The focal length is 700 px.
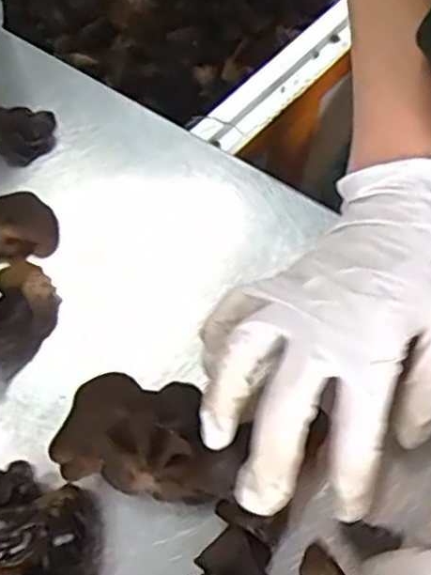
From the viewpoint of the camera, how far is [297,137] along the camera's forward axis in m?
0.539

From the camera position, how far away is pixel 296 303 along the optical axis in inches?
12.12

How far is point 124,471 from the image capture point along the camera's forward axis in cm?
30.7

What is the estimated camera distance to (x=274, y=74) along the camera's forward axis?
484 mm

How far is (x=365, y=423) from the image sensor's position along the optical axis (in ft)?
0.954

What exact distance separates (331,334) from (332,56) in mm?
271

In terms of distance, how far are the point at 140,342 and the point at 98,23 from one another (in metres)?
0.329

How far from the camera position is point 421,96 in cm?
32.3

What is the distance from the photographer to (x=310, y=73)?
489mm

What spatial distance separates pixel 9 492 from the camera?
0.307 metres

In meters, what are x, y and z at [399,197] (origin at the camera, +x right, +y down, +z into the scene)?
(0.085, -0.041, 0.318)

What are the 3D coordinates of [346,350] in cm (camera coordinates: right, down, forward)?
(5.6, 2.7, 29.3)

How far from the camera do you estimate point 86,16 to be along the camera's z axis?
689 millimetres

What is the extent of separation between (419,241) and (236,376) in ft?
0.328

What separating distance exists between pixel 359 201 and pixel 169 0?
1.265 feet

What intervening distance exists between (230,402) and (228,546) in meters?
0.062

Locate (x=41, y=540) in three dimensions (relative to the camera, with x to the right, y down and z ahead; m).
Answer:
(-0.076, 0.111, 0.306)

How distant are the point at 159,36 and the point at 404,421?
45.4 cm
